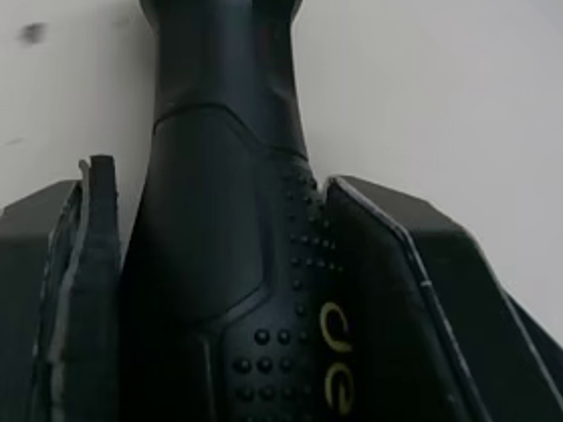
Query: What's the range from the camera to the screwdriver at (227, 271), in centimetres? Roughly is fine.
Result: 8 cm
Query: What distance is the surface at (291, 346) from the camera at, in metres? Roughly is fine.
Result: 0.08 m
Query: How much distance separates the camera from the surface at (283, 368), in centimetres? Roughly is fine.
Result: 7 cm
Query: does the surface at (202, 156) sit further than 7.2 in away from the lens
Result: No
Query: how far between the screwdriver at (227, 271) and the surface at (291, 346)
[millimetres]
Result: 9 mm
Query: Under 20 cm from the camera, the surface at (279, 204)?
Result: Yes
